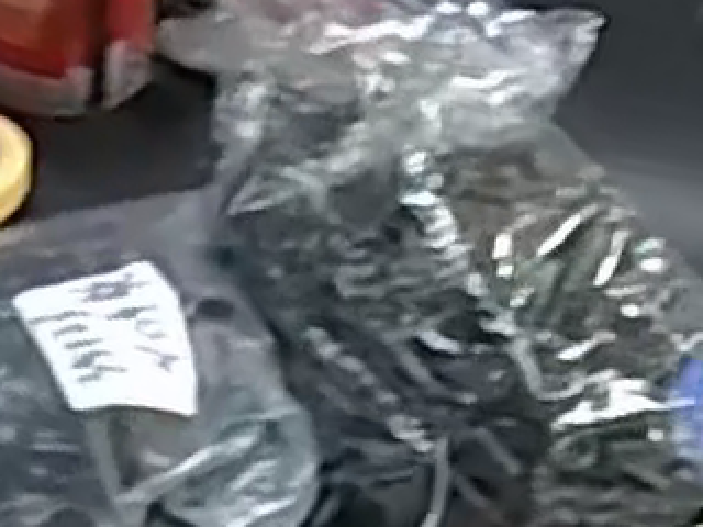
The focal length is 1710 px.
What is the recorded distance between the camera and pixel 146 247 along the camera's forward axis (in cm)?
51.2

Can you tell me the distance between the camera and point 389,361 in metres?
0.45

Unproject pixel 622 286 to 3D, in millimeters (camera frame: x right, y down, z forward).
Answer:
(75, 7, 474)

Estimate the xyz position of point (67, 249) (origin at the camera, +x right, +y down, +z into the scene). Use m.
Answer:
(-0.084, -0.004, 0.504)

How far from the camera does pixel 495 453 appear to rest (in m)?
0.44

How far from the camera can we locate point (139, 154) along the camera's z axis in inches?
24.22

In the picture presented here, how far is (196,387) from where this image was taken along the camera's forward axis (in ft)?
1.48

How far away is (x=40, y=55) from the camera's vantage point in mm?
565

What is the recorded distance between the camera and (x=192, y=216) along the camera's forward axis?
1.755ft

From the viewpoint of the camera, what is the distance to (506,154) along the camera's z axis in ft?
1.71

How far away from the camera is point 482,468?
437mm

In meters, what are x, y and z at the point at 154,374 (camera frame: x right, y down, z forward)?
(-0.052, 0.029, 0.446)

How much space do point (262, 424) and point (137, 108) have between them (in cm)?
20.2
